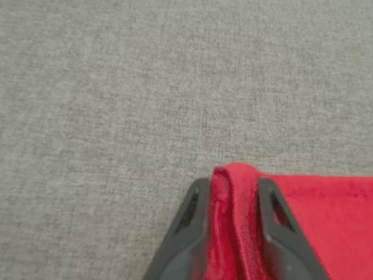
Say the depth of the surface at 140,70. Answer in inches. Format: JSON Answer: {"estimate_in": 5.2}
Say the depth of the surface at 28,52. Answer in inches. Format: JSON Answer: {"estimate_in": 5.3}
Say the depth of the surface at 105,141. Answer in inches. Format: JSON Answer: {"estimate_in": 4.4}
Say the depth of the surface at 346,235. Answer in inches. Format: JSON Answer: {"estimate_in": 3.6}
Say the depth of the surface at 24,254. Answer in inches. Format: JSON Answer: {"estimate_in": 3.6}
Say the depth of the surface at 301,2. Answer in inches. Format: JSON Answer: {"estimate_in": 6.6}
